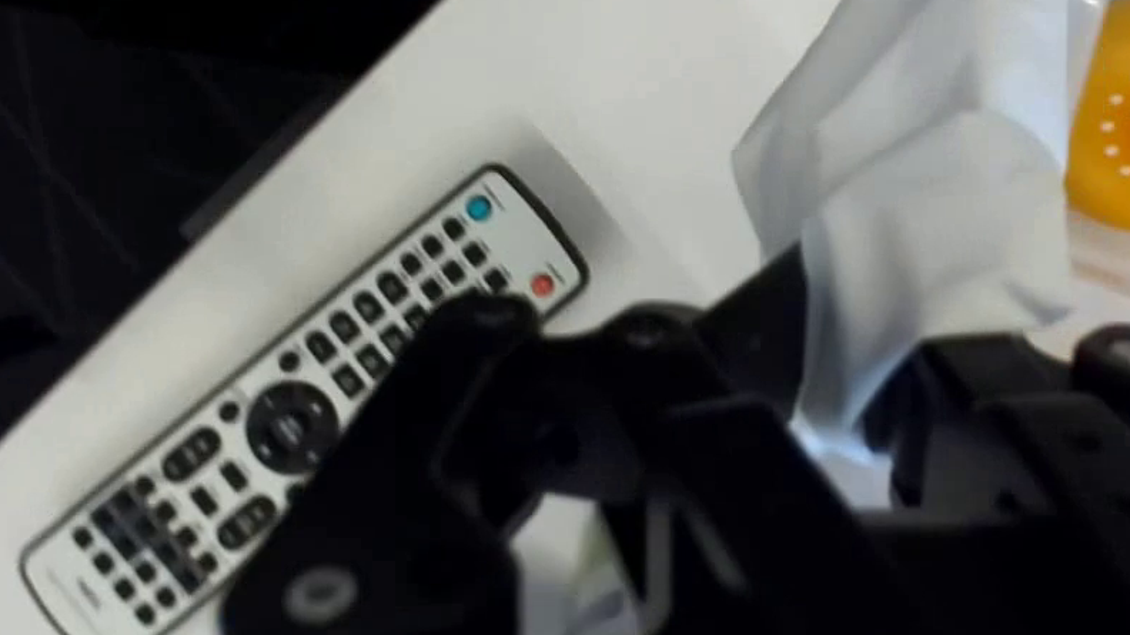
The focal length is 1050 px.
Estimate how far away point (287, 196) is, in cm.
35.9
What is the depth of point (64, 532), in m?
0.34
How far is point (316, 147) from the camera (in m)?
0.36
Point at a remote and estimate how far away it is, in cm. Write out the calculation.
Position in the image: (261, 490)
Opposite edges: (50, 622), (549, 210)
Size in pixels = sqrt((549 - 50)**2 + (622 - 210)**2) = 647 px
Physical size ~ 20.9 cm
Depth = focal length * physical size / size in pixels = 1050 * 20.9 / 647 = 33.9 cm
